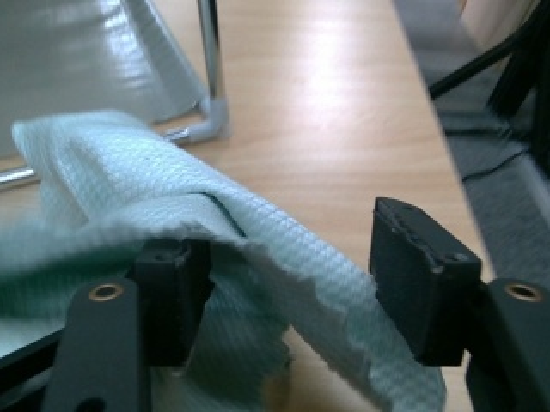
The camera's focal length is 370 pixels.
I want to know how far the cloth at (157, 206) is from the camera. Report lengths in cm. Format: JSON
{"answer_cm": 10.5}
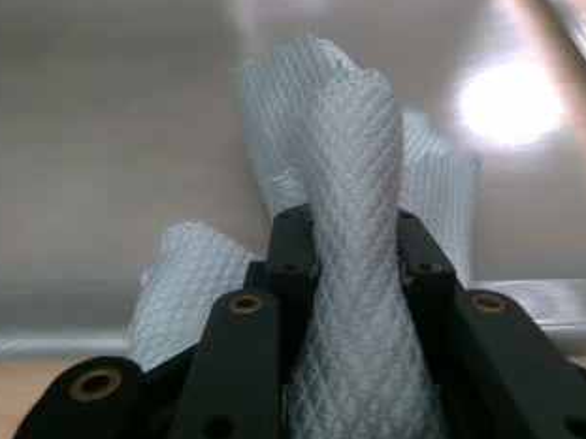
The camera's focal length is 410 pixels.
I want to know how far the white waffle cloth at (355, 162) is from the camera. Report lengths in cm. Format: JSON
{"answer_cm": 8.9}
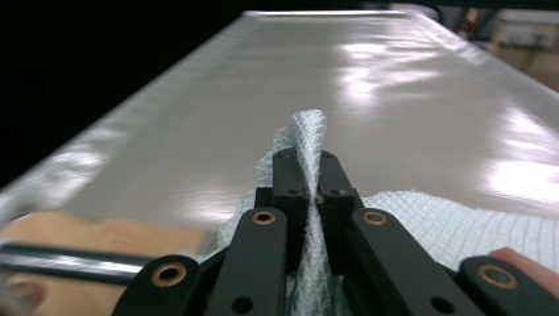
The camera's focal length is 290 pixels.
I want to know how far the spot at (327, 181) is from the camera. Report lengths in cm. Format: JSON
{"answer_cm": 8.3}
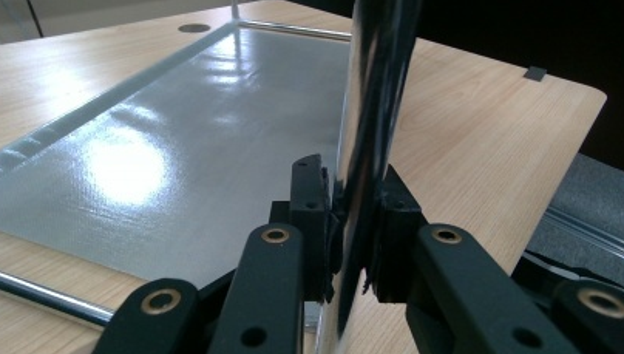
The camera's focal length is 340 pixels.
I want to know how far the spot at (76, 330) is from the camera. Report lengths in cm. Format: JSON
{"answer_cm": 15.4}
